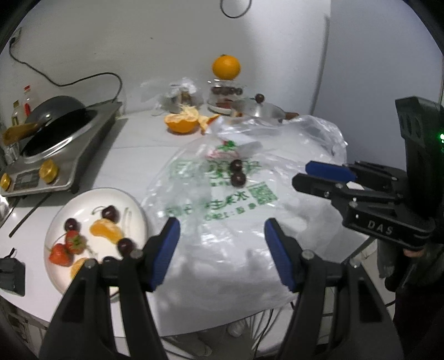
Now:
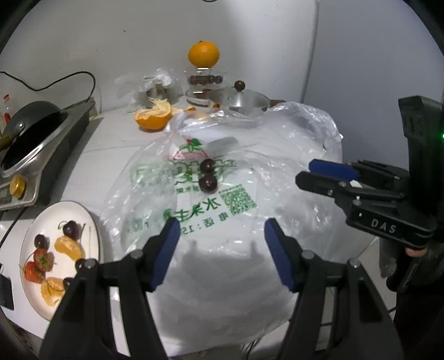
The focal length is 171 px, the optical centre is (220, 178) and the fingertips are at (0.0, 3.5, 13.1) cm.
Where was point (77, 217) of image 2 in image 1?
[117, 202]
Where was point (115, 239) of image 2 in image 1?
[161, 220]
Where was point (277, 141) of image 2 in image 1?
[294, 147]
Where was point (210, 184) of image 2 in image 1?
[241, 180]
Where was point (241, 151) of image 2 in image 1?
[264, 154]
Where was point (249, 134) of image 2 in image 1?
[272, 140]
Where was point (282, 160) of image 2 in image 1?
[298, 163]
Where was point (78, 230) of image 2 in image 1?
[118, 214]
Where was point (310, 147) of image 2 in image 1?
[321, 152]
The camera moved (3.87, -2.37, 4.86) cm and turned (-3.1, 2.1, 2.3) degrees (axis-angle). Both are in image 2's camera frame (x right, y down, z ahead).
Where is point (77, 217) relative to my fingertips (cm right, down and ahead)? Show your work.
Match in image 1: (117, 202)
Lens distortion: too large to triangulate
Depth ~ 17.5 cm
Right of the camera ~ -20.7 cm
Down from the camera ~ 5.5 cm
From the fingertips = (right, down, depth) - fingertips = (-20.7, 5.5, 17.5) - (0.0, 3.5, 13.1) = (-20.7, 2.0, 4.4) cm
Between the fingers? no
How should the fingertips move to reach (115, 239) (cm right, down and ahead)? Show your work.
Match in image 1: (161, 220)
Lens distortion: too large to triangulate
Depth ~ 16.6 cm
Right of the camera ~ -12.6 cm
Down from the camera ~ 7.2 cm
From the fingertips = (right, down, depth) - fingertips = (-12.6, 7.2, 16.6) - (0.0, 3.5, 13.1) = (-12.6, 3.7, 3.5) cm
Between the fingers? no
